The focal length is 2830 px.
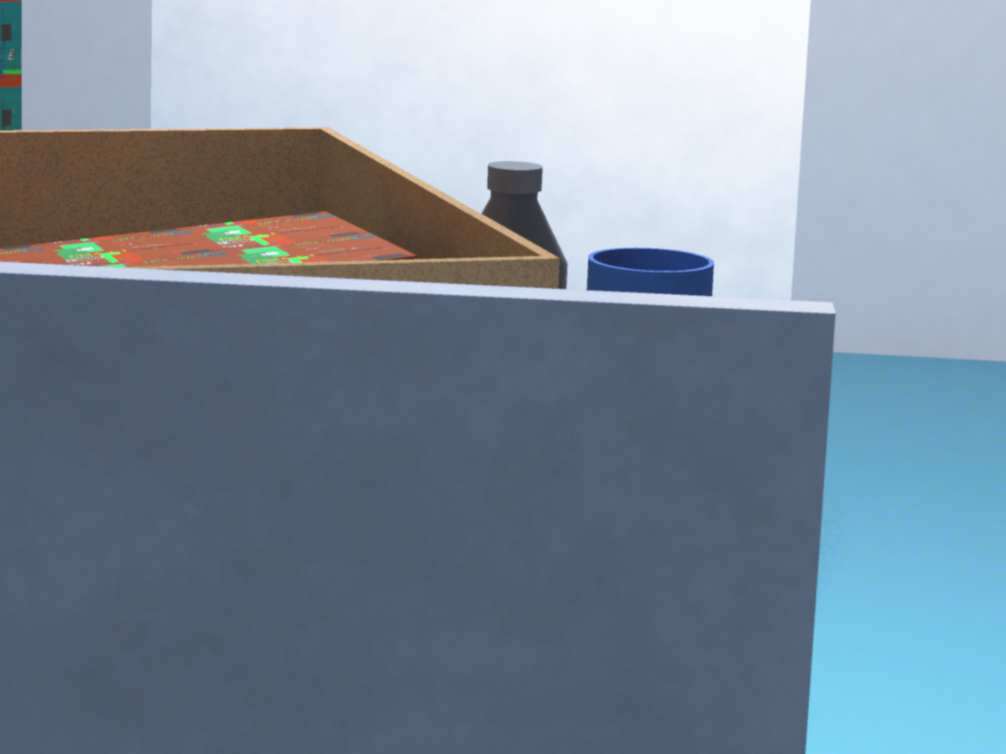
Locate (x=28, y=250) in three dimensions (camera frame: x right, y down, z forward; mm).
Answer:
(-248, -66, 1476)

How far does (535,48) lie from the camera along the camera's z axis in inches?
119.32

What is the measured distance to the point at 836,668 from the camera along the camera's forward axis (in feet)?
11.14

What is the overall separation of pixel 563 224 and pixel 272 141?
143.0 centimetres

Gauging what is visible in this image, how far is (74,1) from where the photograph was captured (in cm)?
503.8

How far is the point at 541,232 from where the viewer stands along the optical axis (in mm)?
1531

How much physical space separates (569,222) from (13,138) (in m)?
1.51

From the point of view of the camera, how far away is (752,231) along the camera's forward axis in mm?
3065

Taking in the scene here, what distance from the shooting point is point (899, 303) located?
16.576ft

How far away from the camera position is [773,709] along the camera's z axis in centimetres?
109.1

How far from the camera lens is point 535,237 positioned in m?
1.53

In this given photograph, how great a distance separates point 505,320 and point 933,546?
2.92m

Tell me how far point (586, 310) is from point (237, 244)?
431mm

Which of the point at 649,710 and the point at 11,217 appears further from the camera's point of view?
the point at 11,217

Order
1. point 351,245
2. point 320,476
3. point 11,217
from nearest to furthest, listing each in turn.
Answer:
point 320,476 → point 351,245 → point 11,217

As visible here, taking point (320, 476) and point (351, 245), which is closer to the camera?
point (320, 476)

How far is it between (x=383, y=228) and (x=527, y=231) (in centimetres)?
8.3

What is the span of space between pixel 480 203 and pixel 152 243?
1.61 metres

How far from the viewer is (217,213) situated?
5.436 ft

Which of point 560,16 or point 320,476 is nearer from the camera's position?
point 320,476

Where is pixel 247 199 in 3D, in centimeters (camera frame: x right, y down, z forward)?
(-15.0, -10.4, 166.1)

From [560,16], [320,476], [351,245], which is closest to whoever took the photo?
[320,476]

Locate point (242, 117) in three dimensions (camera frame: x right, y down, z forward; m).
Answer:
(-0.282, -0.281, 3.064)
